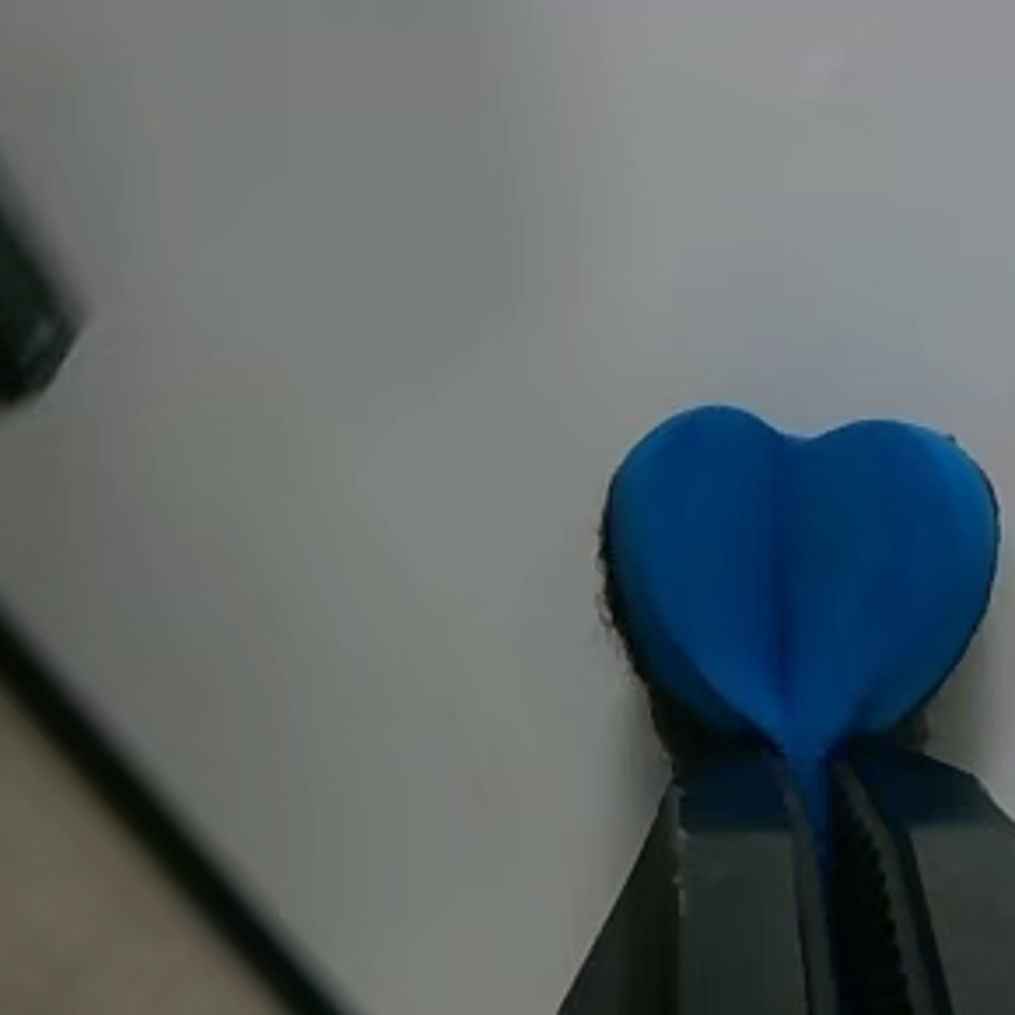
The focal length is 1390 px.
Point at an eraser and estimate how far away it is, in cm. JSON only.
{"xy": [803, 579], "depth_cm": 10.1}
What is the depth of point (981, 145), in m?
0.11
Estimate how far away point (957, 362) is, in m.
0.11
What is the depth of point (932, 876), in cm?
7.5
